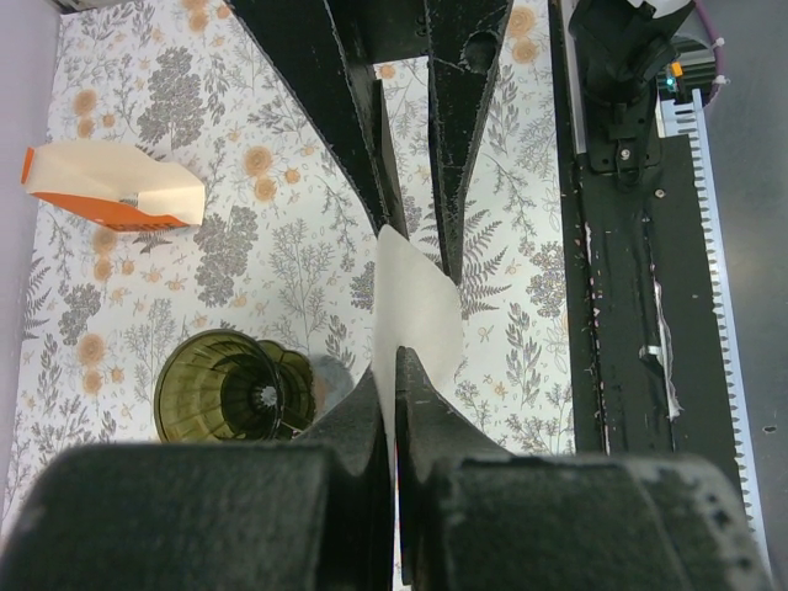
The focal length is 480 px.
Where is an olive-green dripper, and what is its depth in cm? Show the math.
Location: (228, 384)
Endpoints: (156, 385), (312, 385)
Span in pixels = 312 − 156 = 156 px
Physical span ≈ 11.9 cm
Depth = focal length × physical span / span in pixels = 480 × 11.9 / 156 = 36.6 cm
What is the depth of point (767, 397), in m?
0.45
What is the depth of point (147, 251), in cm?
62.5
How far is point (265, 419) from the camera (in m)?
0.40
